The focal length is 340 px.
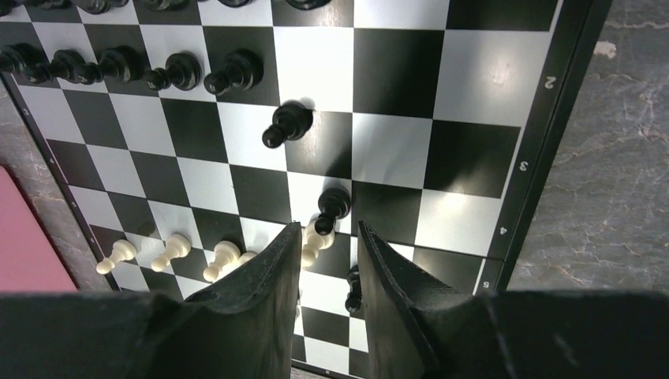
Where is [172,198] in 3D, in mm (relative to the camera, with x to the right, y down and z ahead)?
(-93, 5, 196)

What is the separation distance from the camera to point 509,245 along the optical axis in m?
0.150

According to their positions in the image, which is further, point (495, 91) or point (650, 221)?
point (650, 221)

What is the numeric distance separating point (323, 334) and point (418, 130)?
6.02 inches

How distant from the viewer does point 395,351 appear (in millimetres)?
62

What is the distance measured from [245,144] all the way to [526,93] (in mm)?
118

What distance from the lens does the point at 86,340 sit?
0.031 meters

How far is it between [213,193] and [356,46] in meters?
0.109

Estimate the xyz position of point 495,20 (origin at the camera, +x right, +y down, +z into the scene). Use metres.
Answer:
(0.052, -0.055, 0.108)

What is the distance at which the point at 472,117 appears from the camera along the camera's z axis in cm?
12.6

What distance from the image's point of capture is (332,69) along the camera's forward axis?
131 millimetres

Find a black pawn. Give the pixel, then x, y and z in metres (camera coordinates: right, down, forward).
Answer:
[331,208], at (-0.001, 0.009, 0.159)

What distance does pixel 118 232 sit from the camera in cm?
23.1

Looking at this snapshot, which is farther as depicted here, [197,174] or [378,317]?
[197,174]

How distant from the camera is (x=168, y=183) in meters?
0.191

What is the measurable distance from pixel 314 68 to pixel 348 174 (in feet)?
0.156

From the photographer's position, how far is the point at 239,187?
0.579ft

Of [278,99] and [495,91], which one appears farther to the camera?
[278,99]
